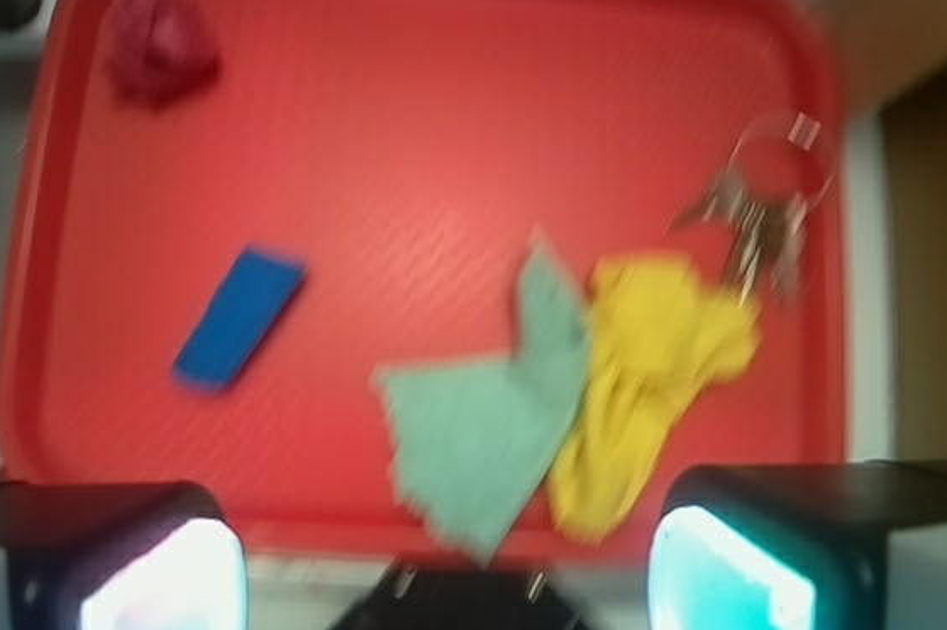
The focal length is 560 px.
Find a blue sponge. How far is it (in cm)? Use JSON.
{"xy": [260, 283], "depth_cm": 24.8}
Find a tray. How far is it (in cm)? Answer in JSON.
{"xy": [426, 97], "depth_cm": 28.1}
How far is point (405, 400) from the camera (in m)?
0.258
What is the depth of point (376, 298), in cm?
26.8
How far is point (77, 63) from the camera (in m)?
0.268
